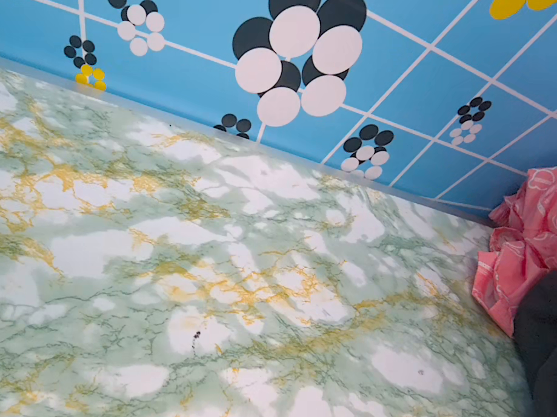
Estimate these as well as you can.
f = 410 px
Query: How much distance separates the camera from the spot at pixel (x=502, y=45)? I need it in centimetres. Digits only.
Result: 54.4
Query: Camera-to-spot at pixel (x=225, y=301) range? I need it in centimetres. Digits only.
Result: 38.0
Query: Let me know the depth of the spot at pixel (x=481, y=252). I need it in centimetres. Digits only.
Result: 60.7
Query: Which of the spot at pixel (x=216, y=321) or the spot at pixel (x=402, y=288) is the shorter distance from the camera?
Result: spot at pixel (x=216, y=321)
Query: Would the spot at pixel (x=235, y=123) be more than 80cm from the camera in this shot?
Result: No
